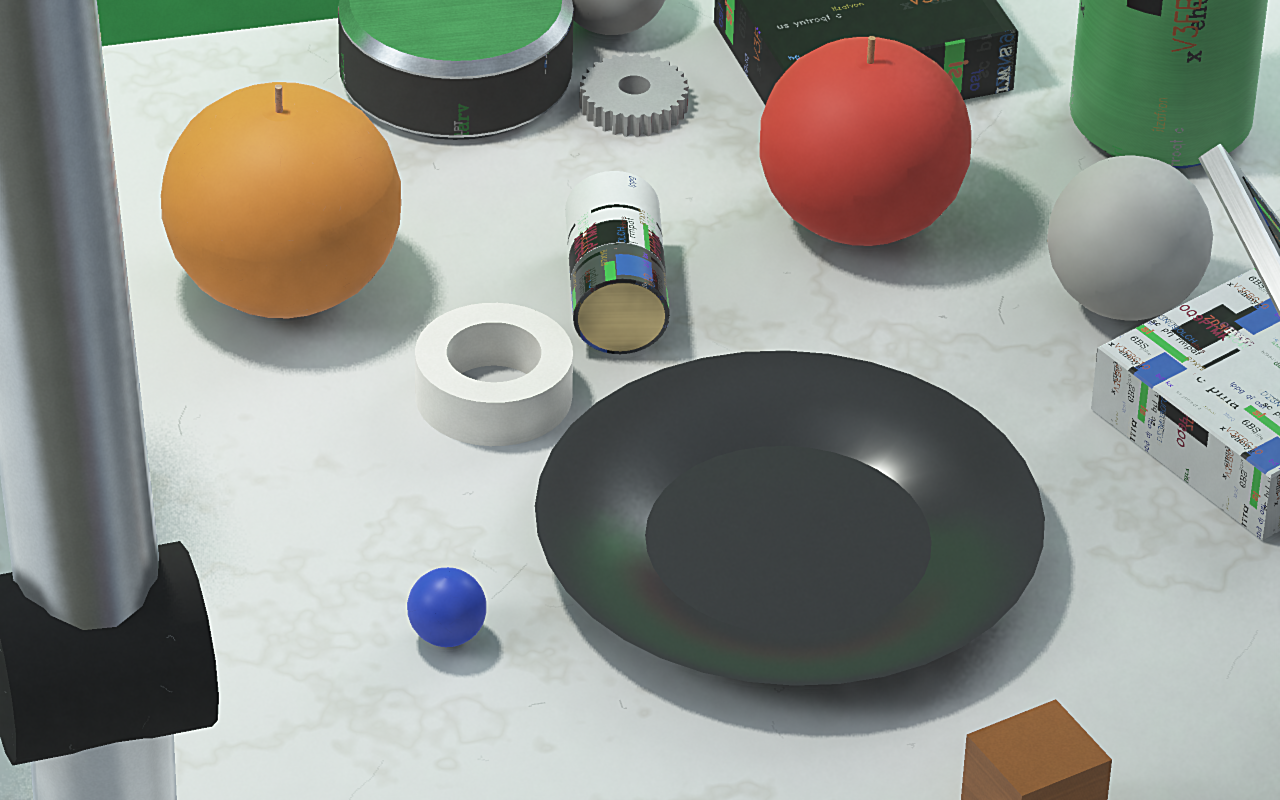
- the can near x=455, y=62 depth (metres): 1.83
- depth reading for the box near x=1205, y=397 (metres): 1.71
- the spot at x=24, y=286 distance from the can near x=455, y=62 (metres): 0.47
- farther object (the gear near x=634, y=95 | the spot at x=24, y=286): gear near x=634, y=95
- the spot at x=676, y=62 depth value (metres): 1.90
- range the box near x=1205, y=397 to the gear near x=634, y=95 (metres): 0.27
